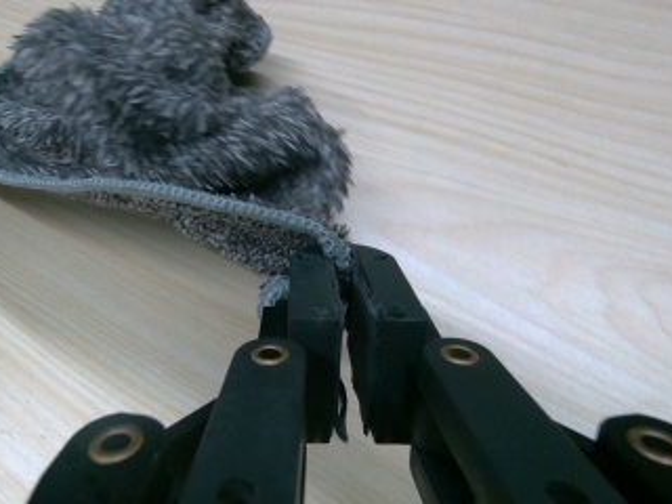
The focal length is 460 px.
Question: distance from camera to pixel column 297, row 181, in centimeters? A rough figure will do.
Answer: 17 centimeters.

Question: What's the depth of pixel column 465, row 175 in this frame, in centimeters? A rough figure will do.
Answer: 19 centimeters.

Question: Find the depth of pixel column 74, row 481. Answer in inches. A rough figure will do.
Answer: 2 inches.

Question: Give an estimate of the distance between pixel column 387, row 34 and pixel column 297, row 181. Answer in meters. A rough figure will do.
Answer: 0.11 meters.

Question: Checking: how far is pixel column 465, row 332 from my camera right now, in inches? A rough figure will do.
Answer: 6 inches.

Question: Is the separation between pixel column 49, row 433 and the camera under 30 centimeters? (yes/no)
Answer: Yes.

